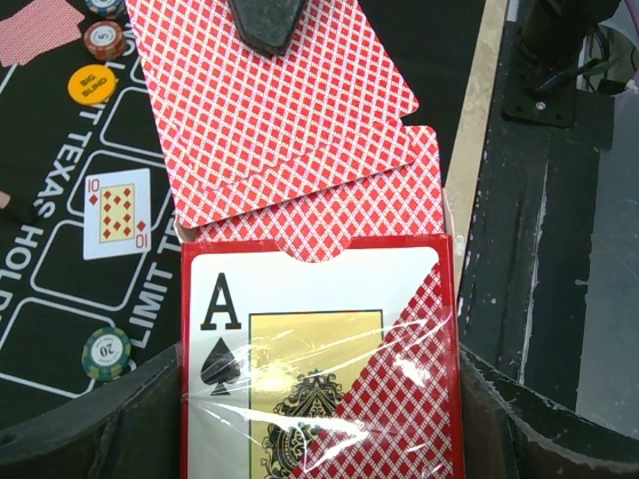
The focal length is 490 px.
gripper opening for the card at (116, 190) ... 6.3 cm
